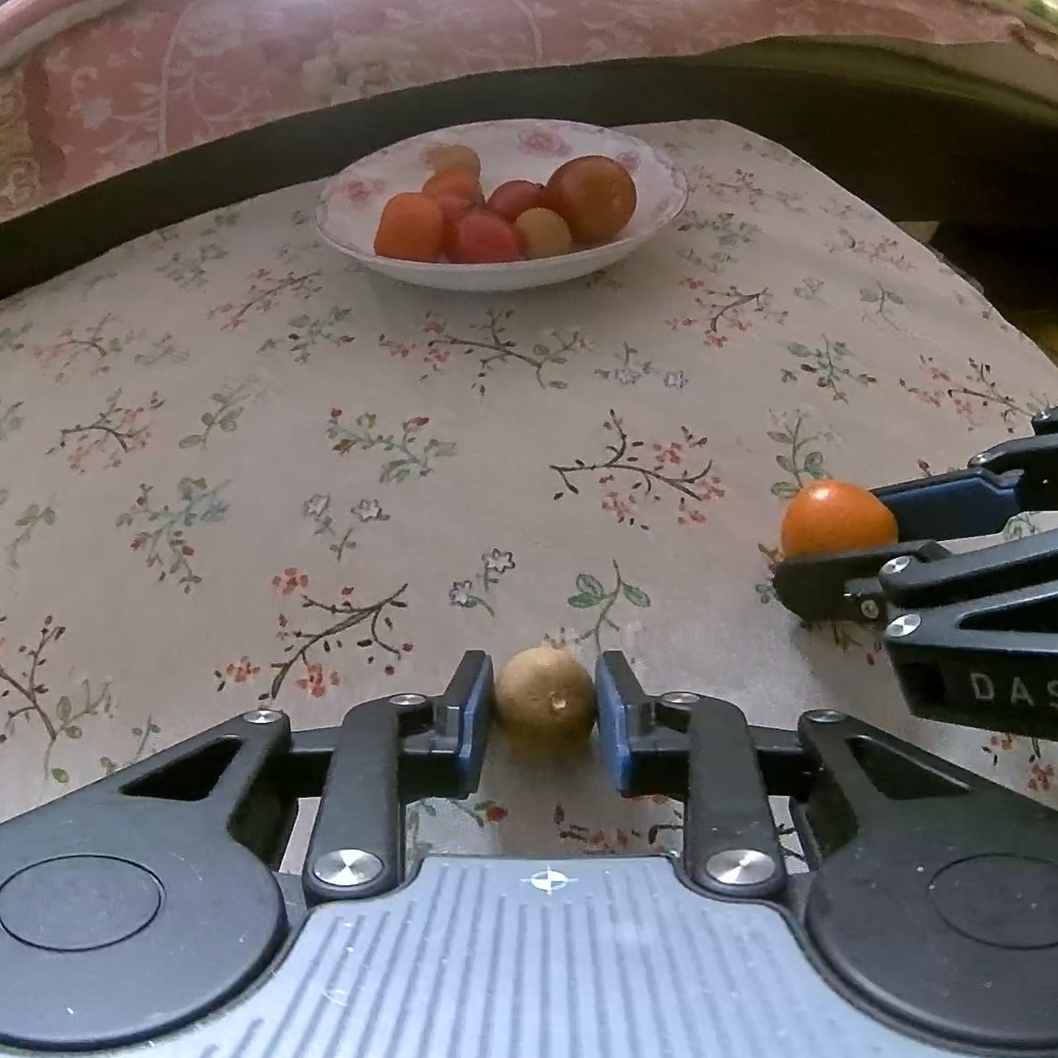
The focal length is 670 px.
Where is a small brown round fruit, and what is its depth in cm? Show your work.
Position in the image: (546, 700)
Opposite edges: (545, 644), (545, 749)
Apparent size = 749 - 644 = 105 px
Real size ≈ 2.4 cm
Depth = focal length · real size / apparent size = 670 · 2.4 / 105 = 15.3 cm
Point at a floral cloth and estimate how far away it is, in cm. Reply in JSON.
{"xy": [283, 414], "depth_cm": 24.2}
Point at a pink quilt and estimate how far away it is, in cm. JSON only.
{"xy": [373, 22], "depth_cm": 32.1}
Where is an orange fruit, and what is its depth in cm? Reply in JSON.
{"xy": [838, 519], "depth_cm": 17.1}
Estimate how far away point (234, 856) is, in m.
0.060
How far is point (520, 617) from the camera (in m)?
0.186
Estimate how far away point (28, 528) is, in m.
0.204
